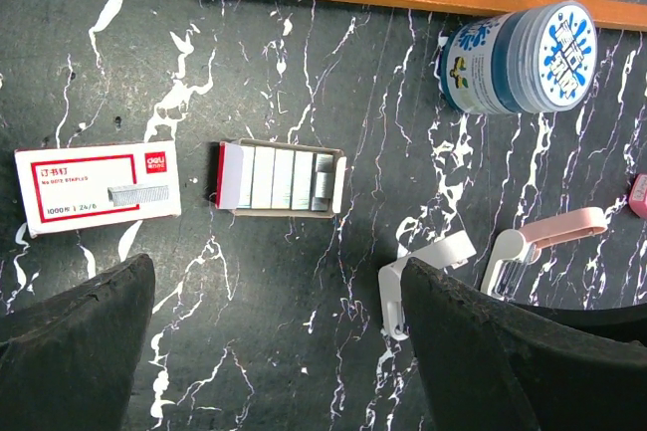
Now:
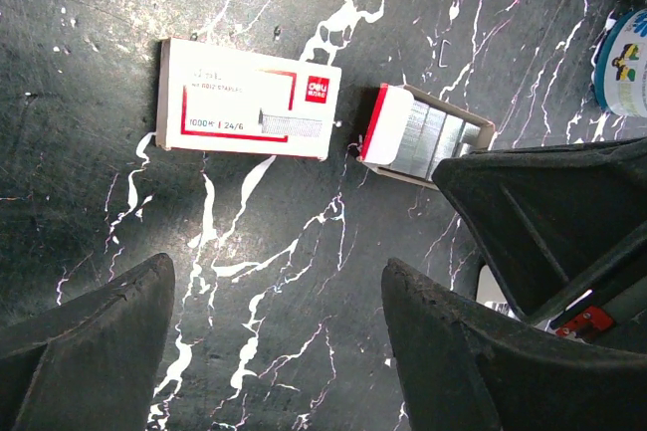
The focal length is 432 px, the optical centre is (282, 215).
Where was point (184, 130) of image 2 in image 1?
[44, 219]
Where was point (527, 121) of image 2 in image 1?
[384, 138]
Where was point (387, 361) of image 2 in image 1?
[303, 370]
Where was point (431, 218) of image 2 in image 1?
[310, 239]
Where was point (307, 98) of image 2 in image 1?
[148, 170]
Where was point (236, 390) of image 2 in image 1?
[158, 419]
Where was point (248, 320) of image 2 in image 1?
[153, 357]
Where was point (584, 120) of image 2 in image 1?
[444, 125]
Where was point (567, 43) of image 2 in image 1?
[404, 65]
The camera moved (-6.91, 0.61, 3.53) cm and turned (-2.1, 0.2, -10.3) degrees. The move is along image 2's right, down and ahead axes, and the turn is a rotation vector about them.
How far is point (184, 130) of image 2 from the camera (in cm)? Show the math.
In image 1: (44, 219)
Lens distortion: small
With the camera's turn undone = (44, 219) rotated by (2.1, -0.2, 10.3) degrees = (46, 160)
Disparity in x = 46 - 184 = -138 px
Pixels from centre = 46 - 282 = -236 px
Depth = (focal length * move right - pixels from centre * move ahead) / disparity = (432 * (-6.91) - (-236) * 3.53) / (-138) = (-2985.12 - (-833.08)) / (-138) = -2152.04 / (-138) = 15.6 cm
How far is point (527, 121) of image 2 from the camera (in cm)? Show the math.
In image 1: (384, 138)
Lens distortion: small
With the camera's turn undone = (384, 138) rotated by (2.1, -0.2, 10.3) degrees = (397, 141)
Disparity in x = 397 - 527 = -130 px
Pixels from centre = 397 - 282 = 115 px
Depth = (focal length * move right - pixels from centre * move ahead) / disparity = (432 * (-6.91) - 115 * 3.53) / (-130) = (-2985.12 - 405.95) / (-130) = -3391.07 / (-130) = 26.1 cm
